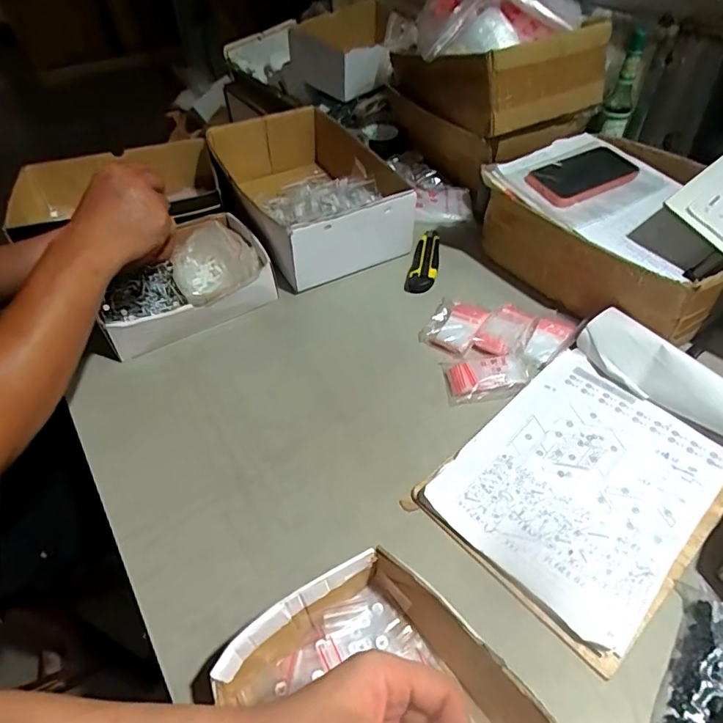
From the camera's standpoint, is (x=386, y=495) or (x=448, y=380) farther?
(x=448, y=380)

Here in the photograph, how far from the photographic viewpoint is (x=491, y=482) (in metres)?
0.524

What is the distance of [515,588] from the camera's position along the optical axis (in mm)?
463

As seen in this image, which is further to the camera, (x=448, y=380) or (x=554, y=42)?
(x=554, y=42)

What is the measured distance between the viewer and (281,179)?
3.051 ft

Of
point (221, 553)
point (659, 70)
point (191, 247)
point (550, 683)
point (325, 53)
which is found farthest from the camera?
point (325, 53)

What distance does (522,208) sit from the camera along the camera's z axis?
0.655 meters

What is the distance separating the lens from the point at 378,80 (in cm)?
100.4

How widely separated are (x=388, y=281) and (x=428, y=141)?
1.059 feet

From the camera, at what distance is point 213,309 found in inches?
26.30

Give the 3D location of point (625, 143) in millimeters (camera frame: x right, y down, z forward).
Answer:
(401, -331, 773)

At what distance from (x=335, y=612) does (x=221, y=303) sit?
0.404 m

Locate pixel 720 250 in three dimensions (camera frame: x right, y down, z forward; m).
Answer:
(0.419, -0.130, 0.596)

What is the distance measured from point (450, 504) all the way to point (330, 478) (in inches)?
5.00

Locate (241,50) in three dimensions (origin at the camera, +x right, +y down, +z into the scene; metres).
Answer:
(-0.288, -0.747, 1.226)

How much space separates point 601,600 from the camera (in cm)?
44.8

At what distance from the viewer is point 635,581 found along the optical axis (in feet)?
1.504

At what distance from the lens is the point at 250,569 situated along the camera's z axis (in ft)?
1.572

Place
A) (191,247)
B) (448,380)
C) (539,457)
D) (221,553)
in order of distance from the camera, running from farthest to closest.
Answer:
(191,247) > (448,380) > (539,457) > (221,553)

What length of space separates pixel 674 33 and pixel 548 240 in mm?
410

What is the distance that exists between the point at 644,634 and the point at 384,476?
10.36 inches

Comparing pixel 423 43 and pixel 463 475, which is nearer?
pixel 463 475

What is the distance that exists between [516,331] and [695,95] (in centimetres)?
48.7
